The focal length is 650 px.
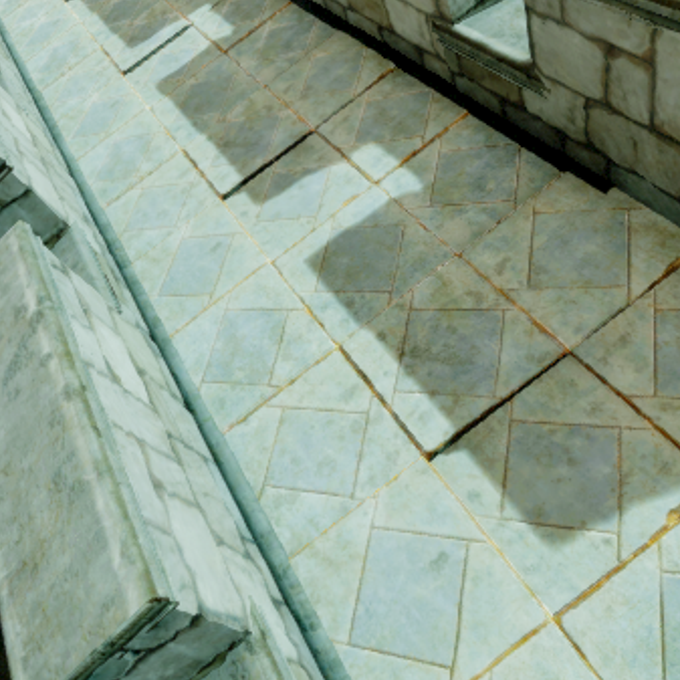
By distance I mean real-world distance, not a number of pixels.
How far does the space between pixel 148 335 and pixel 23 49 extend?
5490 mm

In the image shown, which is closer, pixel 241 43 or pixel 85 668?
pixel 85 668

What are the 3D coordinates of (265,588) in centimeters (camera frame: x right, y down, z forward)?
(-37, 114, 318)

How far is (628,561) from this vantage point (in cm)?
306

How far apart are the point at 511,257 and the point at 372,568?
6.11 feet

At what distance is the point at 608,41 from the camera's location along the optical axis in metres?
3.00

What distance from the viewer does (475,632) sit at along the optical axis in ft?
10.1

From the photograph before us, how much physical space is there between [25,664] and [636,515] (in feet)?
8.31

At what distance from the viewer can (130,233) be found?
510cm

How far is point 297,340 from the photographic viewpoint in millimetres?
4069

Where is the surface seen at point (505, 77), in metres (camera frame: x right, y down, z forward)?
(1.00, -1.62, 3.93)

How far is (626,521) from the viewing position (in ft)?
10.3

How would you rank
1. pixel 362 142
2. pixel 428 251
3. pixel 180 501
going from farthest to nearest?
pixel 362 142 → pixel 428 251 → pixel 180 501

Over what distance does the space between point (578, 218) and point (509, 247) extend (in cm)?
41

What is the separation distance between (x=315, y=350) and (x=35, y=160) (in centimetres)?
271

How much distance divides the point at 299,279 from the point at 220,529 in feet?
5.83

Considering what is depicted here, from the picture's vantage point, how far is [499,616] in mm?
3090

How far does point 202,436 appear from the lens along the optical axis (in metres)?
3.93

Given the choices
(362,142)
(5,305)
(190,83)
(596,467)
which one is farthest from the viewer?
(190,83)

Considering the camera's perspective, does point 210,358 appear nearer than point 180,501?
No

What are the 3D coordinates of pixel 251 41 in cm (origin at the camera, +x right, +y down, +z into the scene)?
(-86, -289, 586)

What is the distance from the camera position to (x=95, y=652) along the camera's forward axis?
7.00 feet
